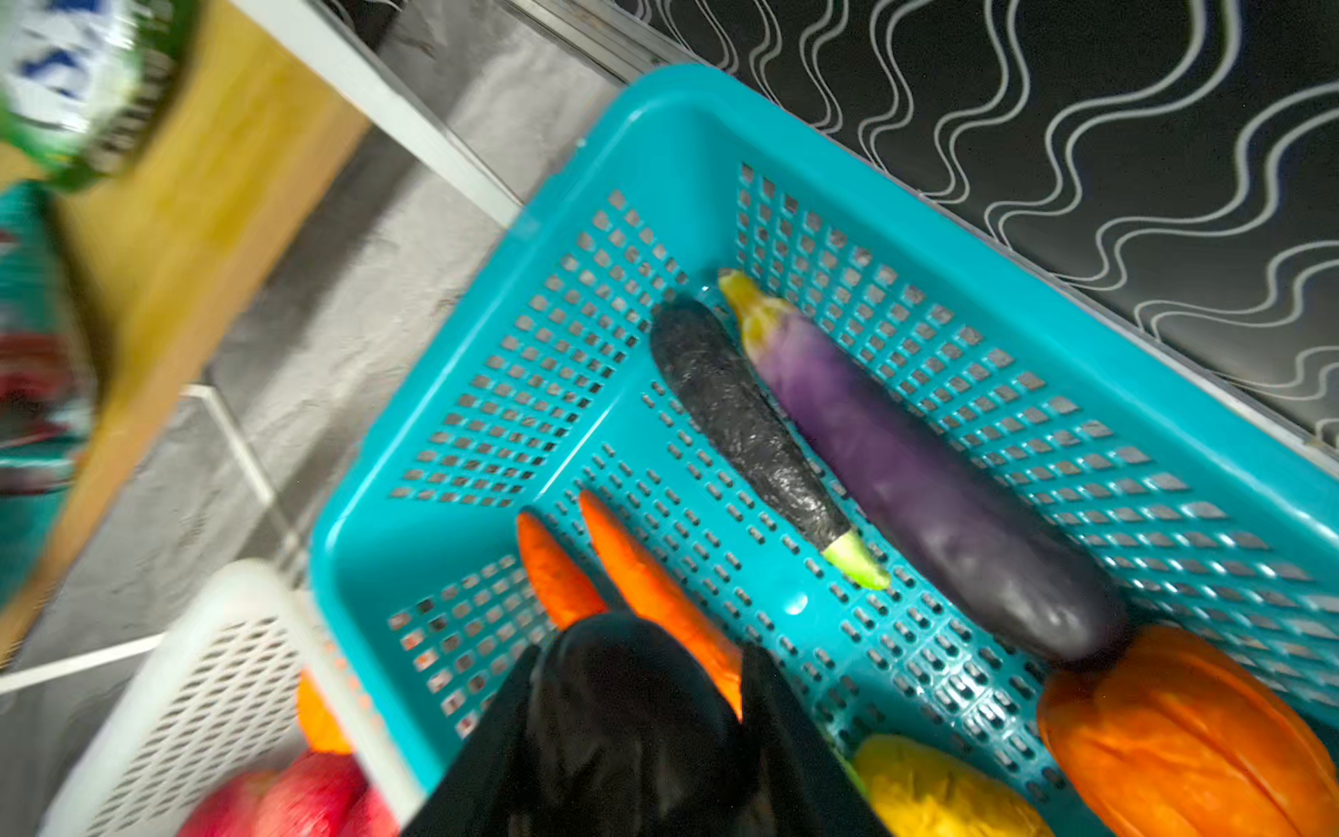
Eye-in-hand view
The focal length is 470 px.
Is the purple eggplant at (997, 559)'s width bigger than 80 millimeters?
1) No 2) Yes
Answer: 1) No
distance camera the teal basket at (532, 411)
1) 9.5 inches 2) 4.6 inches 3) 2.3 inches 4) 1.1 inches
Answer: 1) 9.5 inches
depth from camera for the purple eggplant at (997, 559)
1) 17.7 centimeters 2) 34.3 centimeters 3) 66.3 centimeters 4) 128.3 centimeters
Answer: 1) 17.7 centimeters
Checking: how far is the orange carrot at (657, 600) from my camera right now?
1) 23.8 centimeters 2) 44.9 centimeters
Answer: 1) 23.8 centimeters
